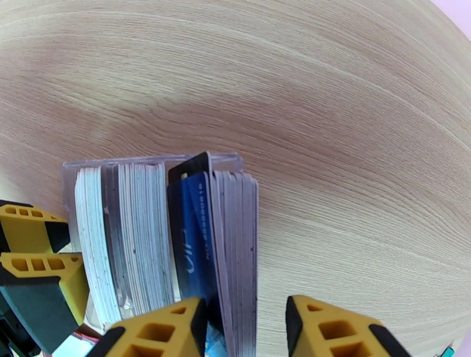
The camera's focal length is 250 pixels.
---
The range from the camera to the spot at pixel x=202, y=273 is 0.09 m.
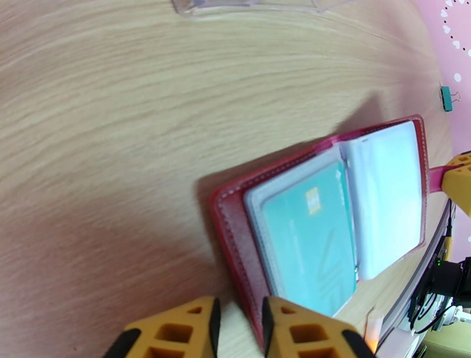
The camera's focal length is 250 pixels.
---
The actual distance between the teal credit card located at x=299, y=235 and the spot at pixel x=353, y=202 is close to 0.04 m.
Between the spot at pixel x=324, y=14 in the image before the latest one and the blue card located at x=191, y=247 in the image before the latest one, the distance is 0.20 m.
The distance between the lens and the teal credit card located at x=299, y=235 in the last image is 0.10 m.
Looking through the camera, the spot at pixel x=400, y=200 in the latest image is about 0.13 m away.
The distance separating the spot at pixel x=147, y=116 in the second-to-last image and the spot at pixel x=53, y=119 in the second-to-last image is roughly 0.09 m.
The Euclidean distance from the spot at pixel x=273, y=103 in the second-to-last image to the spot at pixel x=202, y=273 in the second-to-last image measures 0.12 m.
